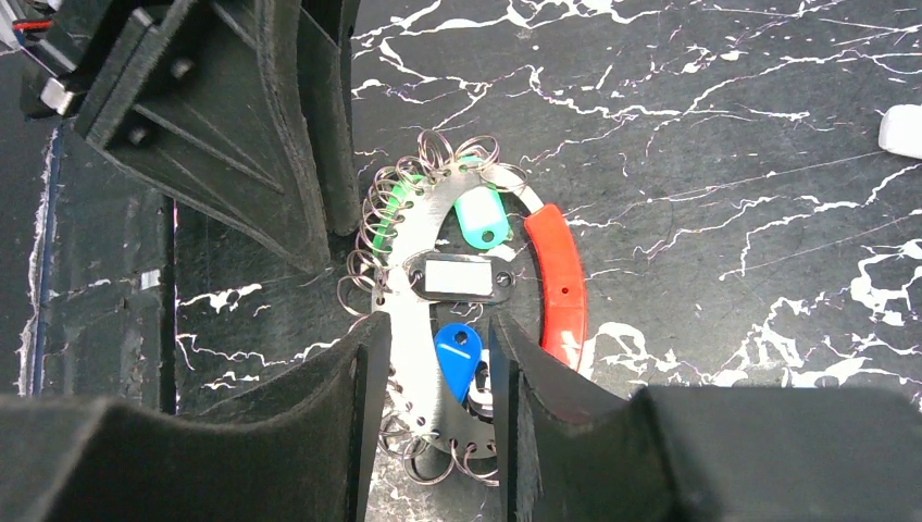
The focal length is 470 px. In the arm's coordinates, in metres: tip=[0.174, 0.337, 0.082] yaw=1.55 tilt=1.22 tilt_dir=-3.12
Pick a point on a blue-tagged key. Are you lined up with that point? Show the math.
Blue-tagged key: at (459, 345)
Where the gripper would land if lowered straight down: (455, 351)
Offset right in the picture ≈ 0.002 m
Offset up in the picture ≈ 0.003 m
Picture right, in the arm's axes = (cos(yaw), sin(yaw)) = (cos(1.55), sin(1.55)) = (0.021, 1.000)
Picture up, in the arm's axes = (-sin(yaw), cos(yaw)) = (-1.000, 0.021)
Move = offset right * picture right + offset up * picture up = 0.002 * (0.021, 1.000) + 0.003 * (-1.000, 0.021) = (-0.003, 0.002) m
Goal = tip + move = (0.174, 0.337) + (-0.003, 0.002) = (0.171, 0.339) m
Length of the move = sqrt((-0.003)^2 + 0.002^2) = 0.004 m
Lined up (within 0.02 m)? 0.004 < 0.02, so yes
